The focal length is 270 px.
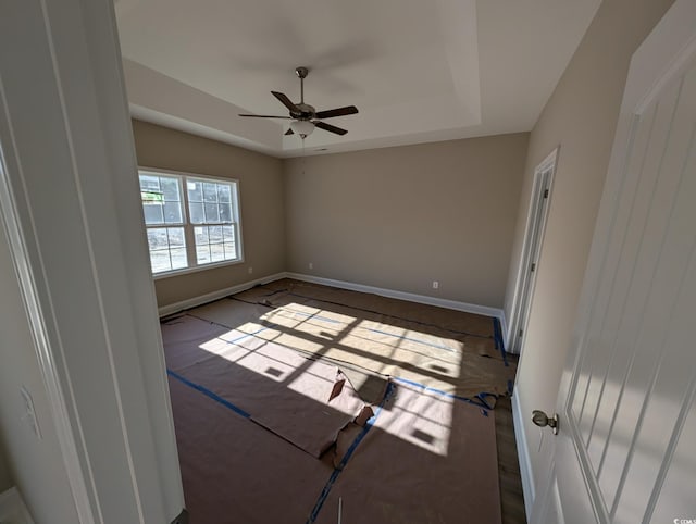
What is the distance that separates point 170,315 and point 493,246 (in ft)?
15.7

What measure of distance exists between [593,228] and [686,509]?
1087 mm

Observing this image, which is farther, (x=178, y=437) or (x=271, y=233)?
(x=271, y=233)

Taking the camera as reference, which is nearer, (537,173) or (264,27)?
(264,27)

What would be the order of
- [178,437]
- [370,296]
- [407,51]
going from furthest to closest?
1. [370,296]
2. [407,51]
3. [178,437]

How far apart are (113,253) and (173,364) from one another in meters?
3.01

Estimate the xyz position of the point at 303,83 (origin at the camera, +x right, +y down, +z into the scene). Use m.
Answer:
(-0.50, -2.03, 3.09)

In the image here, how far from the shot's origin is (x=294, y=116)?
110 inches

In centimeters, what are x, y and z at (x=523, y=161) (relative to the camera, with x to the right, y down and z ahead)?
(231, -132, 357)

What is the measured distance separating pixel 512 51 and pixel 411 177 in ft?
8.51

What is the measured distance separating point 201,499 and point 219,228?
3.89m

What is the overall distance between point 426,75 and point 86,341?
11.3ft

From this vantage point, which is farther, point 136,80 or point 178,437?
point 136,80

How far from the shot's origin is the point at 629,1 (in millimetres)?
1039

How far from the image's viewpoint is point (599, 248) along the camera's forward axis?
32.1 inches

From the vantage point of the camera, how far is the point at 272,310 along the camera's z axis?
4266 mm

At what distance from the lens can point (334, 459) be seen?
1.83 metres

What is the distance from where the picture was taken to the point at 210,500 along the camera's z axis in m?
1.59

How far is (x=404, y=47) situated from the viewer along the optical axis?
238 cm

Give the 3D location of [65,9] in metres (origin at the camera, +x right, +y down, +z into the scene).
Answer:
(-0.35, -0.31, 0.34)

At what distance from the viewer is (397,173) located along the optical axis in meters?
4.44

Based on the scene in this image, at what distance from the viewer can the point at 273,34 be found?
2.24 m

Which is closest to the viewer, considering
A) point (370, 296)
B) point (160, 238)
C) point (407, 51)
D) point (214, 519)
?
point (214, 519)
